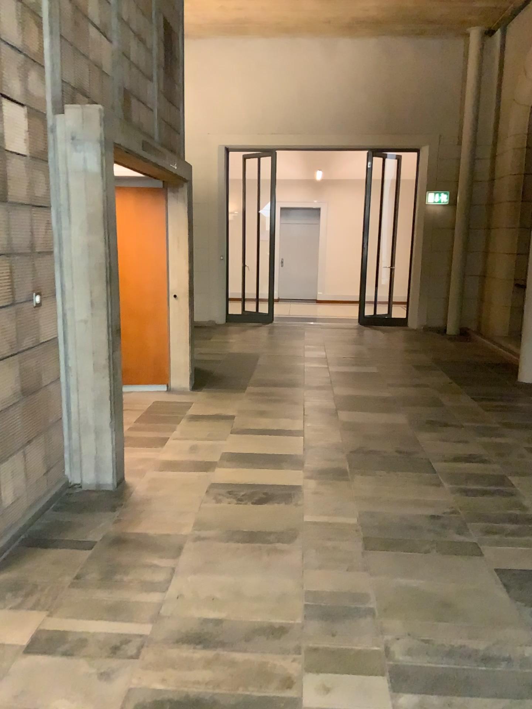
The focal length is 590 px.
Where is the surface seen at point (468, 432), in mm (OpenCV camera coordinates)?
(1649, 693, 4785)

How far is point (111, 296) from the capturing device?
348 centimetres

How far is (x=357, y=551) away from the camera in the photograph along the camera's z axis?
2943 mm

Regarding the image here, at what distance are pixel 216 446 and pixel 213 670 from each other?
7.57 feet

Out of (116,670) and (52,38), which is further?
(52,38)

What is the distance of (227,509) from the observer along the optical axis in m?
3.38

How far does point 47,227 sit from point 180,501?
5.74ft

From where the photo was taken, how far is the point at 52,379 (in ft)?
11.5

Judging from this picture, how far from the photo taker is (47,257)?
336 cm

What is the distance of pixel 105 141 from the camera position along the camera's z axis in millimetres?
3414

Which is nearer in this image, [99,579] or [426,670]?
[426,670]

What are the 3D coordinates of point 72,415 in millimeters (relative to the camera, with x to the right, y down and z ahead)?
(-1184, 422, 3623)

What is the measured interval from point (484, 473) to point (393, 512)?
94 centimetres

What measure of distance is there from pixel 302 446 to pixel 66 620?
2314 millimetres

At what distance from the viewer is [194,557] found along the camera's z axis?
9.42 ft

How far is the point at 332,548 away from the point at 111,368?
164cm

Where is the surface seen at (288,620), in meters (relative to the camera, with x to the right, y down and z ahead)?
(0.09, 1.11, 2.40)

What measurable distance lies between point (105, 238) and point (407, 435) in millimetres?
2764

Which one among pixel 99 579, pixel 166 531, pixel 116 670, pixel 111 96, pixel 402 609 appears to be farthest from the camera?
pixel 111 96

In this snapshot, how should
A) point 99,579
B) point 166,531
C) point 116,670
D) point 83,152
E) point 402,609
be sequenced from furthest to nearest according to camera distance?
point 83,152 → point 166,531 → point 99,579 → point 402,609 → point 116,670

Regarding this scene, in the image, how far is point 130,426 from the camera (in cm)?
477

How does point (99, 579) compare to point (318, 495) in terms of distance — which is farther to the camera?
point (318, 495)

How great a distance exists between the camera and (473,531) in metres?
3.15
